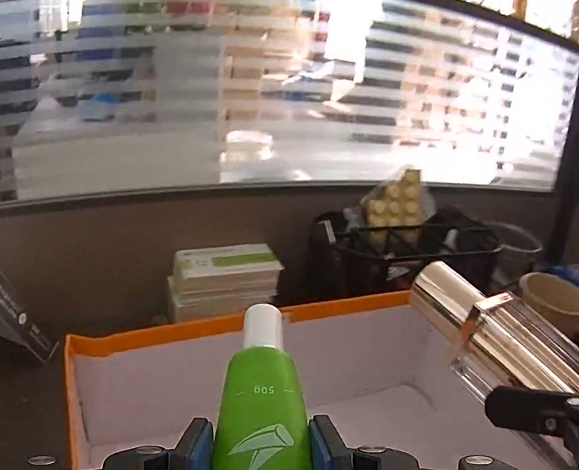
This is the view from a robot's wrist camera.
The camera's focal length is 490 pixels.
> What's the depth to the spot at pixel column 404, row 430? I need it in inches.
14.4 in or so.
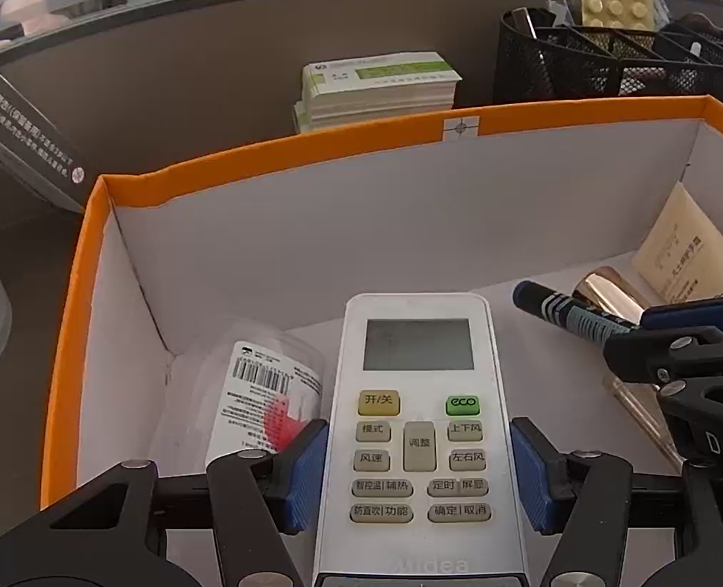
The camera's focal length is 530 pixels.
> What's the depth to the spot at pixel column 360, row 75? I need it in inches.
12.5 in or so.
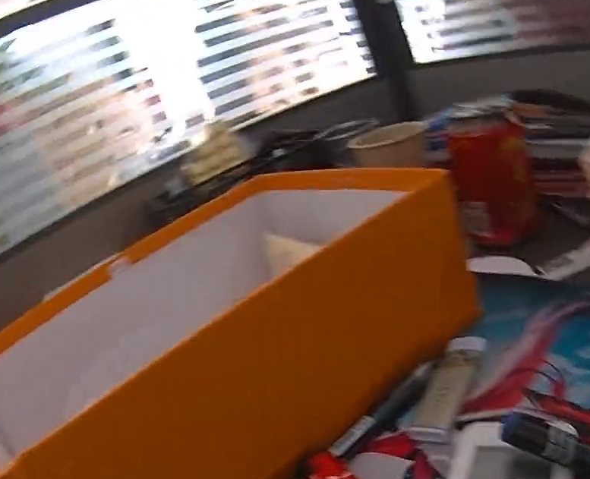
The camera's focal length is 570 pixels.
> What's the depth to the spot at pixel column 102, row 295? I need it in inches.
15.5 in or so.
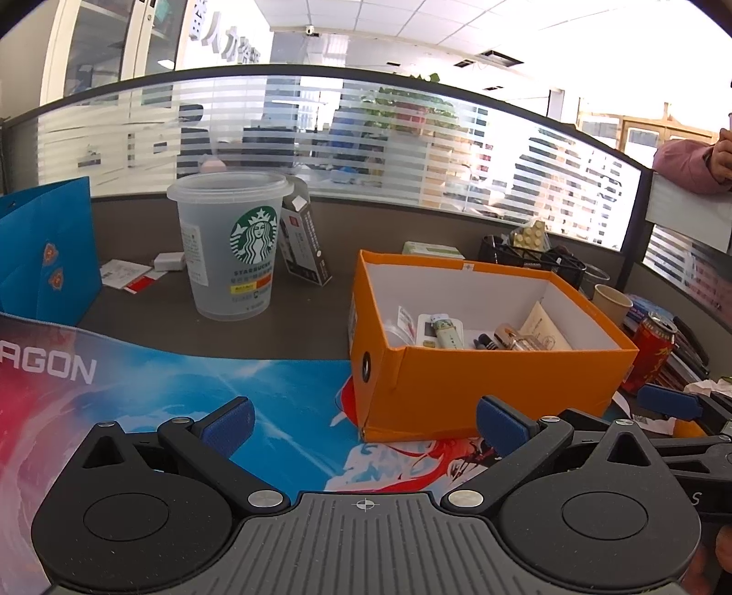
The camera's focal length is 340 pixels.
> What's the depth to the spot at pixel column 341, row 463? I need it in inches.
10.3 in or so.
